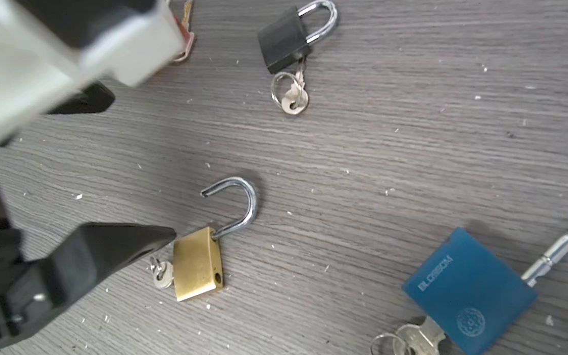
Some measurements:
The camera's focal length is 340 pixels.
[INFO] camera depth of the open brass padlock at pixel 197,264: 195mm
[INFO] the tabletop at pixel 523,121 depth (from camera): 154mm
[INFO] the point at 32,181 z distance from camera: 309mm
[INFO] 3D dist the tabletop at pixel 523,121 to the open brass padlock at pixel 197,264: 178mm
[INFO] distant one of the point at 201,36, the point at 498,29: The point at 201,36
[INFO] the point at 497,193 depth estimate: 148mm
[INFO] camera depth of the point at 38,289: 137mm
